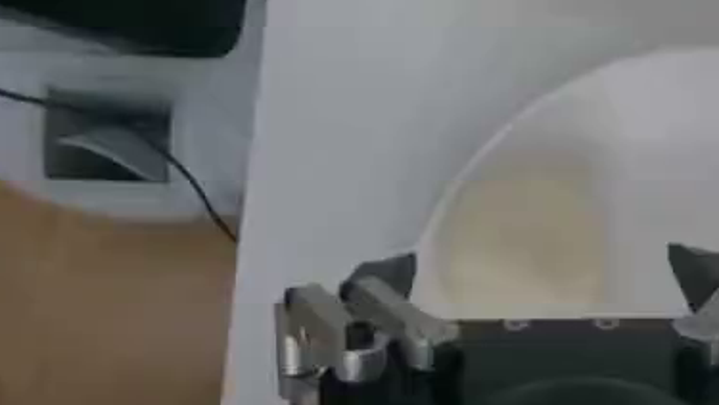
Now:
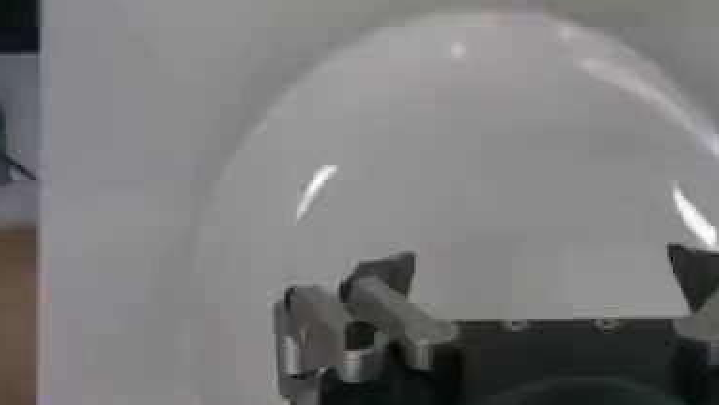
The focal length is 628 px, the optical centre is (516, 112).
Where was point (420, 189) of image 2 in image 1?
[634, 237]
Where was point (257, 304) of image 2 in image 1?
hidden
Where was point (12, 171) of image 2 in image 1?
[171, 170]
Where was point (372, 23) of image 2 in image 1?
[591, 50]
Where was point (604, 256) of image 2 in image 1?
out of view
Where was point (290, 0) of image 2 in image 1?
[505, 19]
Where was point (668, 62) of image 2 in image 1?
out of view
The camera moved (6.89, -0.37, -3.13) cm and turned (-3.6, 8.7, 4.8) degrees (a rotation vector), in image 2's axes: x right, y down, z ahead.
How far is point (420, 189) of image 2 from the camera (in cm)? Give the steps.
Same point in image 1: (634, 237)
Lens distortion: small
With the camera's turn undone = (634, 237) rotated by (3.6, -8.7, -4.8) degrees = (545, 189)
Disparity in x = 545 − 420 = 125 px
Pixels from centre = 545 − 516 = 29 px
Depth = (focal length × move right − pixels from centre × move ahead) / disparity = (628 × 6.89 − 29 × (-3.13)) / 125 = (4326.92 − (-90.77)) / 125 = 4417.69 / 125 = 35.3 cm
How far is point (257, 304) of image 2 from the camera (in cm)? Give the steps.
Same point in image 1: hidden, so can't triangulate
Depth by eye ≈ 32.7 cm
